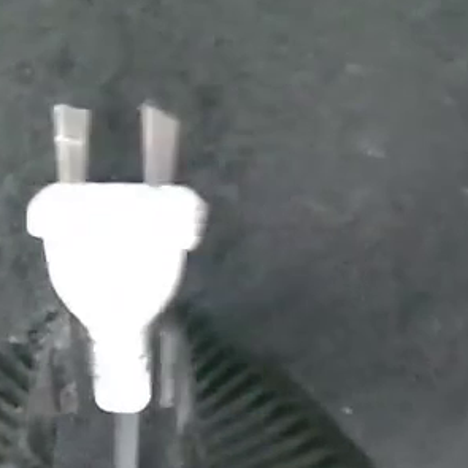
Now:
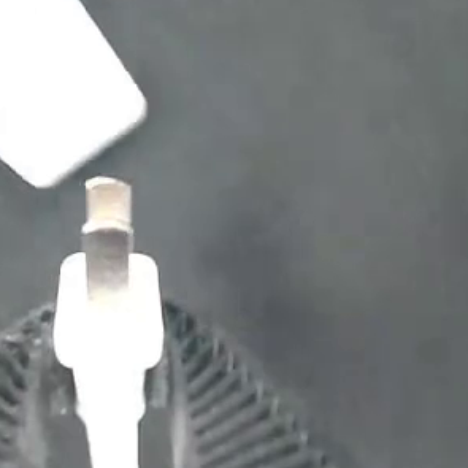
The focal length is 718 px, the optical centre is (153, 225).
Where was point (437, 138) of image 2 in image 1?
out of view
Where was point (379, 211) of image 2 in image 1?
[318, 120]
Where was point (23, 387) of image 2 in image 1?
on the gripper
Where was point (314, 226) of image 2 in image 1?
[216, 157]
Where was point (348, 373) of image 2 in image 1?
[301, 347]
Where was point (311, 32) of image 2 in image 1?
out of view
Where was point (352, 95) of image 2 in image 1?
out of view
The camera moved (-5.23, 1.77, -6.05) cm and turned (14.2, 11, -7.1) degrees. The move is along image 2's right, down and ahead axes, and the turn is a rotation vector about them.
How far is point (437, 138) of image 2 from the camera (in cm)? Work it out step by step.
Same point in image 1: out of view, so can't triangulate
Depth by eye: about 17.8 cm
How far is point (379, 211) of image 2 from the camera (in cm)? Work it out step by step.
Same point in image 1: (318, 120)
Lens distortion: small
Without the rotation = (318, 120) rotated by (-14.2, -11, 7.1) degrees = (177, 312)
Shift in x = 177 - 379 = -202 px
Pixels from centre = 177 - 153 = 24 px
Depth = (focal length * move right - pixels from centre * move ahead) / shift = (718 * (-5.23) - 24 * (-6.05)) / (-202) = (-3755.14 - (-145.2)) / (-202) = -3609.94 / (-202) = 17.9 cm
